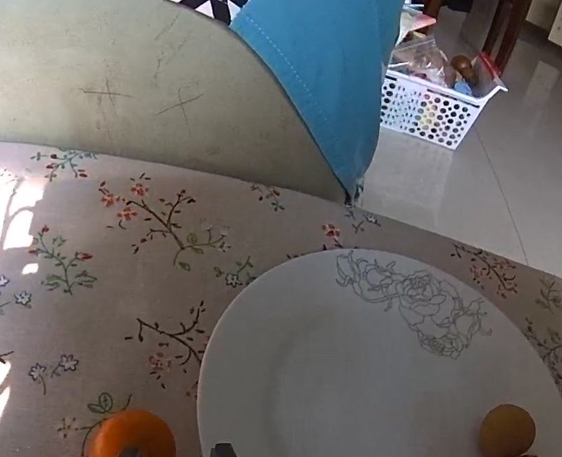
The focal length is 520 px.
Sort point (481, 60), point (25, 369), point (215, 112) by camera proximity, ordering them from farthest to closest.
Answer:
point (481, 60), point (215, 112), point (25, 369)

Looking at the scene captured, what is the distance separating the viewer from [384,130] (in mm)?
1248

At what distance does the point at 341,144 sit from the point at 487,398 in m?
0.170

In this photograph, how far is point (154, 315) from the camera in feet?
0.804

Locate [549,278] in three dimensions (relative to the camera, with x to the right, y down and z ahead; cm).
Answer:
(20.5, 2.7, 35.5)

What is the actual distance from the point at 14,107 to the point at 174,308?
0.182 m

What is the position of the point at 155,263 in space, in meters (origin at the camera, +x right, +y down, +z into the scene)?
(-0.066, 0.018, 0.268)

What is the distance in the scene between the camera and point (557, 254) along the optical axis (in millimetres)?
1052

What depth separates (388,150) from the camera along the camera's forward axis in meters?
1.190

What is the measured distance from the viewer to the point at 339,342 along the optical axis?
0.255 meters

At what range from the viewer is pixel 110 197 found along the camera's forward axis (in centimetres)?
29.7

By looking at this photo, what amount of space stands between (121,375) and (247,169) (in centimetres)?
16.3

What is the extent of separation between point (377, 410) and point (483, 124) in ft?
4.721

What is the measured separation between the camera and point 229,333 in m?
0.230

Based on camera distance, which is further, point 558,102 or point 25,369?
point 558,102

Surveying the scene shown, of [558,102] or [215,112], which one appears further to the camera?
[558,102]

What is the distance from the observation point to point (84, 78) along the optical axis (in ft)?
0.969

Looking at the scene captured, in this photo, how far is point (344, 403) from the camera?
0.230 m

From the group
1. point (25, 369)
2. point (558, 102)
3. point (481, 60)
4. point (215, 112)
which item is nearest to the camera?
point (25, 369)

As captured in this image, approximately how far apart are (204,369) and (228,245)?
3.66 inches

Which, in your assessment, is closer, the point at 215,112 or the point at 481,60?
the point at 215,112

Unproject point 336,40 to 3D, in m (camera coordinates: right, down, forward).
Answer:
(0.034, -0.105, 0.277)

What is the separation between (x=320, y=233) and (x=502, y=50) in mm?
1887
